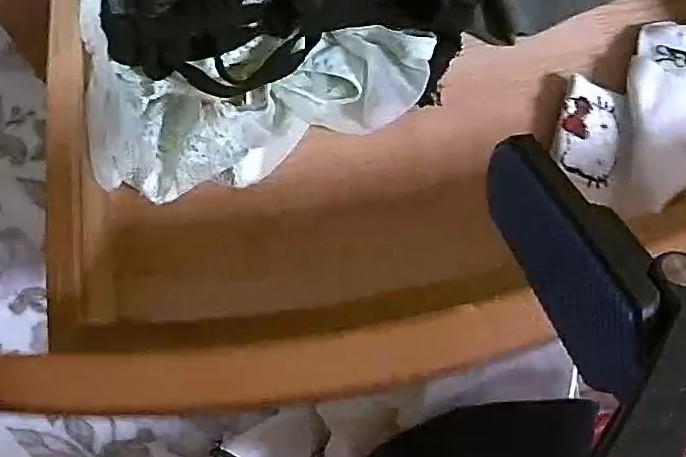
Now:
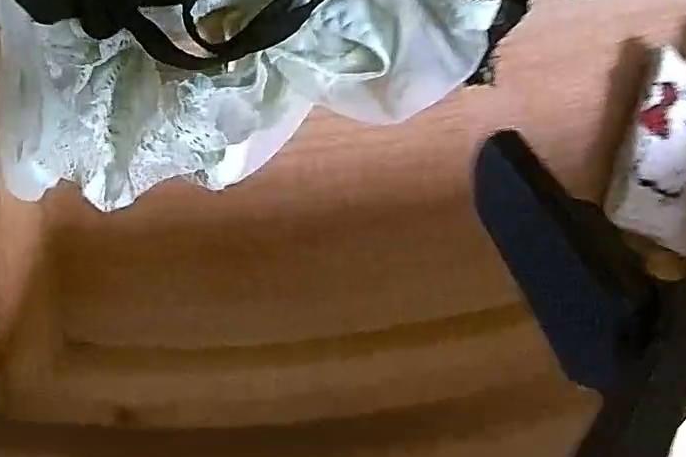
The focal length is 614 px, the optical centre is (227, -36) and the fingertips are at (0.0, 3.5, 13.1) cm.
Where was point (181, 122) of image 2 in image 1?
[217, 126]
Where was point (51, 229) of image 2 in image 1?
[113, 224]
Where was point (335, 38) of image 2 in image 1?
[322, 76]
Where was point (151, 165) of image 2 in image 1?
[193, 164]
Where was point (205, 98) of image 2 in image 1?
[231, 117]
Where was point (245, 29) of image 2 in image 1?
[258, 70]
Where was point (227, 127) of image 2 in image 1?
[248, 137]
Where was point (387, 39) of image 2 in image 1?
[359, 74]
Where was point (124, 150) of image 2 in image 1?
[171, 158]
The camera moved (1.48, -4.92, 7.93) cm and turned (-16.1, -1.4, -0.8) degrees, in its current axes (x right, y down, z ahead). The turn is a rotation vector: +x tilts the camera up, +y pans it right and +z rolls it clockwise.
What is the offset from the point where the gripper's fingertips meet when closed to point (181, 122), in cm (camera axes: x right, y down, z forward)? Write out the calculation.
In image 1: (217, 126)
Lens distortion: small
With the camera's turn undone = (217, 126) rotated by (16.1, 1.4, 0.8) degrees = (231, -50)
Parallax in y = -50 - 122 = -172 px
Pixels from centre = -50 - (-36) = -14 px
Depth = (focal length · move down - pixels from centre · move ahead) / parallax = (614 · (-4.92) - (-14) · 7.93) / (-172) = (-3020.88 - (-111.02)) / (-172) = -2909.86 / (-172) = 16.9 cm
Right of the camera ≈ -1.3 cm
Down from the camera ≈ 4.5 cm
From the fingertips = (right, down, depth) - fingertips = (-1.3, 4.5, 16.9) - (0.0, 3.5, 13.1) = (-1.3, 1.0, 3.8) cm
Is that point where the fingertips would close? no
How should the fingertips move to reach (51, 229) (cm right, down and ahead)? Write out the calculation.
In image 1: (113, 224)
Lens distortion: large, but it mostly cancels out here
With the camera's turn undone = (113, 224) rotated by (16.1, 1.4, 0.8) degrees = (134, 36)
Parallax in y = 36 - 229 = -193 px
Pixels from centre = 36 - (-36) = 72 px
Depth = (focal length · move down - pixels from centre · move ahead) / parallax = (614 · (-4.92) - 72 · 7.93) / (-193) = (-3020.88 - 570.96) / (-193) = -3591.84 / (-193) = 18.6 cm
Right of the camera ≈ -5.9 cm
Down from the camera ≈ 8.9 cm
From the fingertips = (right, down, depth) - fingertips = (-5.9, 8.9, 18.6) - (0.0, 3.5, 13.1) = (-5.9, 5.4, 5.5) cm
Is that point where the fingertips would close? no
